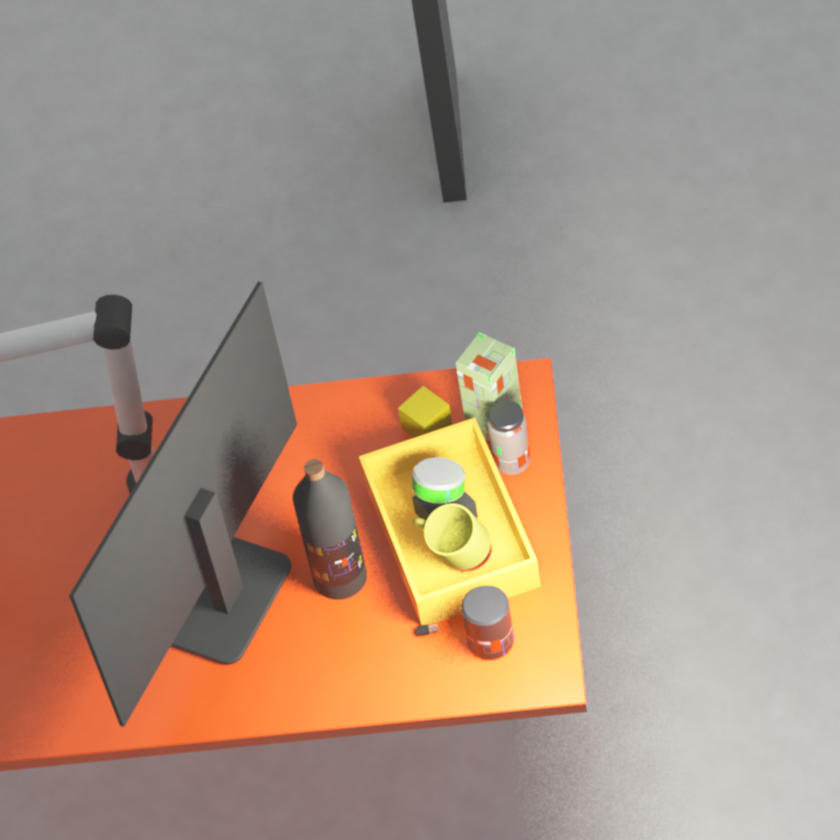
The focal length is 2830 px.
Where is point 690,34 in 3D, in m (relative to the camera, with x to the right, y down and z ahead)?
(0.583, -0.831, 6.100)

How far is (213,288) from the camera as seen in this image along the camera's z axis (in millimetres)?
5829

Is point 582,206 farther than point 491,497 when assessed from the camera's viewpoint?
Yes

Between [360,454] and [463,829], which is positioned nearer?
[360,454]

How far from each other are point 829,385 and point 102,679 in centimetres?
187.4

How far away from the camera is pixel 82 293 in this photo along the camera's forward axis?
19.225 feet

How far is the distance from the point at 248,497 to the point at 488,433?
0.422m

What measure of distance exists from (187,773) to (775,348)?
1437mm

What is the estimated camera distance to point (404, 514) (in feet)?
15.106

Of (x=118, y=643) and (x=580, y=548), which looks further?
(x=580, y=548)

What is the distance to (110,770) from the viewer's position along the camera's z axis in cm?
518.6

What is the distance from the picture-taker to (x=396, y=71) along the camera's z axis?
20.111ft

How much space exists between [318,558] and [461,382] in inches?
15.23

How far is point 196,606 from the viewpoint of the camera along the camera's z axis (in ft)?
14.881

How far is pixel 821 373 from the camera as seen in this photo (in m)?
5.537

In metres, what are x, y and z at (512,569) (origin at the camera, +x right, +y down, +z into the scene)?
(0.146, 0.234, 4.434)

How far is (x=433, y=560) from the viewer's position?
4.546 metres
